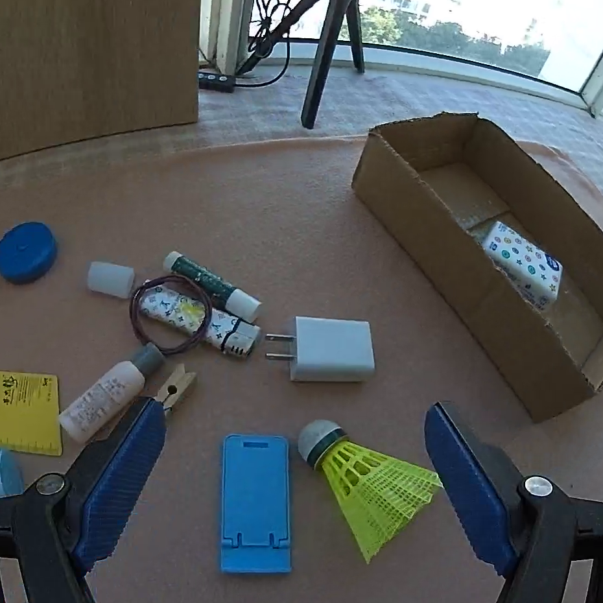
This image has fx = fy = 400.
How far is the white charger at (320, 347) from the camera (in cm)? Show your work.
Real size ≈ 3.9 cm
Opposite edges: (320, 318), (320, 381)
Size in pixels = 381 − 318 = 63 px
Depth = focal length × real size / size in pixels = 400 × 3.9 / 63 = 24.8 cm
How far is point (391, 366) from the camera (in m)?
0.265
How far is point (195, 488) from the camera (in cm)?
20.0
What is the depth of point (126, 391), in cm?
20.9
